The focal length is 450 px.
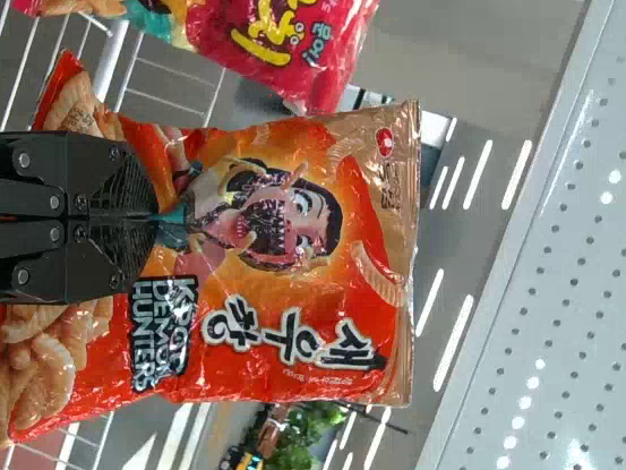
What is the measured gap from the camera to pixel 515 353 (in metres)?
0.33

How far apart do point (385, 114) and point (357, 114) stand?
16 millimetres

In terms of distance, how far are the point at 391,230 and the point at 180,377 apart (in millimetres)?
125

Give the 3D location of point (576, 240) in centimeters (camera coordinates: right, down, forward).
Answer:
(19.0, 0.4, 32.2)

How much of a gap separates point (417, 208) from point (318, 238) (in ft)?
0.20

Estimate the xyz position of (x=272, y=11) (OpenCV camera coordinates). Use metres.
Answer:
(-0.026, -0.145, 0.282)

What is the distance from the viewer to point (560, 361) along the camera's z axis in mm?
329

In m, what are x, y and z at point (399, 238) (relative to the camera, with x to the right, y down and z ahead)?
(0.044, 0.002, 0.229)

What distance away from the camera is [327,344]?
0.22 m

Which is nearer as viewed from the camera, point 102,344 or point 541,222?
point 102,344

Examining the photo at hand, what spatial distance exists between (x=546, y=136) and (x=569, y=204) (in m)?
0.05

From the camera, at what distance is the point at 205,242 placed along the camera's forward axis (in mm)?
203

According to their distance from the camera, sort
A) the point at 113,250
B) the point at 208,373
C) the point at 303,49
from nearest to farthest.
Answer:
the point at 113,250 < the point at 208,373 < the point at 303,49

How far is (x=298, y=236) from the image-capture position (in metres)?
0.20

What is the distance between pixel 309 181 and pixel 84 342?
119 millimetres

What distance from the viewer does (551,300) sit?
1.071 feet

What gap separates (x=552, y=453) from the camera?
33.4cm

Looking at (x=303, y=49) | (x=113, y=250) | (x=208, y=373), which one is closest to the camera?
(x=113, y=250)

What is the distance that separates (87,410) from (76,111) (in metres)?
0.13

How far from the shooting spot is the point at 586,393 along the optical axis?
0.33 m

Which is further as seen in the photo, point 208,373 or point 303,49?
point 303,49

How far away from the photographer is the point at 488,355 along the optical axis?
0.33 meters

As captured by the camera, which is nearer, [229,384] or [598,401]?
[229,384]
